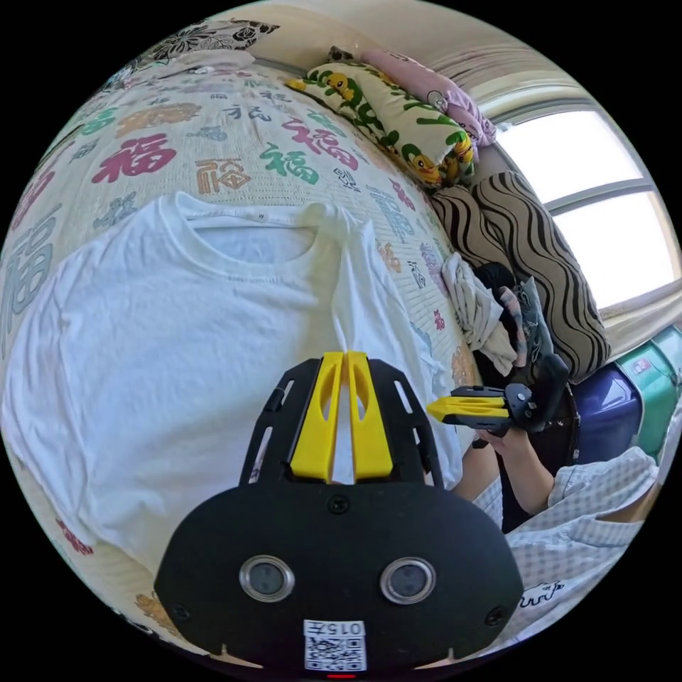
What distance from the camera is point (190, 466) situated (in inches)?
4.62

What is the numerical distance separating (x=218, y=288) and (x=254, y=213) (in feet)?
0.349

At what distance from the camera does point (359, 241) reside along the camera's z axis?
248 millimetres

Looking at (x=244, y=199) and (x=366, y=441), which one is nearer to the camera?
(x=366, y=441)

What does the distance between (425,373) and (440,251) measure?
1.731 feet

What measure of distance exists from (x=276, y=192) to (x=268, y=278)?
151mm

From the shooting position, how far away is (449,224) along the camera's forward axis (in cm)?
77.9

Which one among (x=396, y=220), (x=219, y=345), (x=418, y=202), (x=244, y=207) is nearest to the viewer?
(x=219, y=345)

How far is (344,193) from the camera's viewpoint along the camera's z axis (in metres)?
0.319

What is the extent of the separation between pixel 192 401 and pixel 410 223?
628 millimetres

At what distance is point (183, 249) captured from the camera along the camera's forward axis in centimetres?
14.1

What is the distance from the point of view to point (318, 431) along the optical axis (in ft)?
0.243

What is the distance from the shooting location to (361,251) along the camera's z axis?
250 mm

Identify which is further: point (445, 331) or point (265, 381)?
point (445, 331)

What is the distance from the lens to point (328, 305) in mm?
239

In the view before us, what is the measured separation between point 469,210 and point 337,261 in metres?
0.942

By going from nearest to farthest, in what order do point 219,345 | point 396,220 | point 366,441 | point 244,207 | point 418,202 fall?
point 366,441 < point 219,345 < point 244,207 < point 396,220 < point 418,202

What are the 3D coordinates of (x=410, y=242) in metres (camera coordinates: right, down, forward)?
(0.166, -0.270, 0.449)

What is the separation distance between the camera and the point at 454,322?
1.688 ft

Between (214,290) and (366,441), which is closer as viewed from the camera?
(366,441)

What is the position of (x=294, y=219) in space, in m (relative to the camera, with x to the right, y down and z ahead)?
(-0.066, -0.172, 0.228)

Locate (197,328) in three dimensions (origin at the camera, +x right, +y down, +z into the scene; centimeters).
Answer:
(-12.8, -1.8, 14.6)

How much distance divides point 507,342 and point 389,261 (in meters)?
0.476
